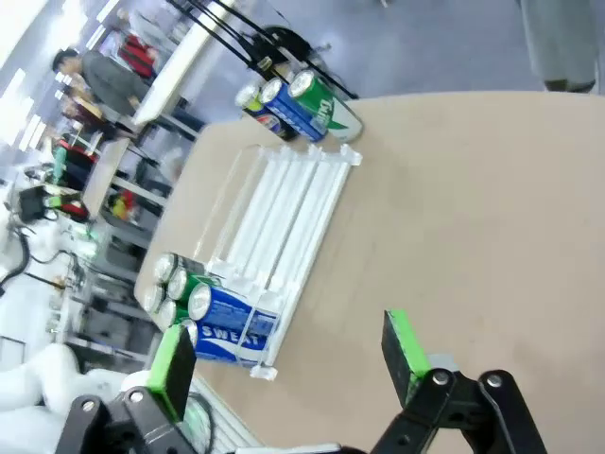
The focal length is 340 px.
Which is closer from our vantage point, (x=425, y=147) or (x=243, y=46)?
(x=425, y=147)

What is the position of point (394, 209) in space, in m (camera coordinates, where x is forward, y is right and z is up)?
(0.460, 0.126, 0.034)

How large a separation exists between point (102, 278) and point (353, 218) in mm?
2527

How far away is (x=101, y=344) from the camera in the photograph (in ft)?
8.505

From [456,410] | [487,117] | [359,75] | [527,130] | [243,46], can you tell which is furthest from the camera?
[359,75]

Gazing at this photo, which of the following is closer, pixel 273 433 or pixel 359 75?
pixel 273 433

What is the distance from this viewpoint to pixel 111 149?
7.939 feet

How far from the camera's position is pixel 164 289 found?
1.779ft

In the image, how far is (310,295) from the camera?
50.6 centimetres

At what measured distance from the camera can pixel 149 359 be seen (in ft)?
8.312

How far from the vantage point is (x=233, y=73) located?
349.7 centimetres

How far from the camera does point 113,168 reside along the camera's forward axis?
81.70 inches

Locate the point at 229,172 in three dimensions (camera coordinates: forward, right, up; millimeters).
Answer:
(817, -179, 151)

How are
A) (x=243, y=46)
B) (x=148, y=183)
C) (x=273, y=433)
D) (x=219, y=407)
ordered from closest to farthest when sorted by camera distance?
(x=273, y=433) < (x=219, y=407) < (x=243, y=46) < (x=148, y=183)

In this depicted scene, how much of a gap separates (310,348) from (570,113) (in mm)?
478

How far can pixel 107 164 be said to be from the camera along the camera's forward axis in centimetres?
230.3

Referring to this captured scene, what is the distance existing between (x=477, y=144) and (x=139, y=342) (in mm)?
3179

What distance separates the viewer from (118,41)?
4.125 m

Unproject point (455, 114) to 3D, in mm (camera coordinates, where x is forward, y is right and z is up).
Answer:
(443, 220, 173)

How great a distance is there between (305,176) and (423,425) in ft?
1.791

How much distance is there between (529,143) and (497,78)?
4.311 ft

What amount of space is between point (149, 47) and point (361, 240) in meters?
5.264

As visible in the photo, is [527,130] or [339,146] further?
[339,146]
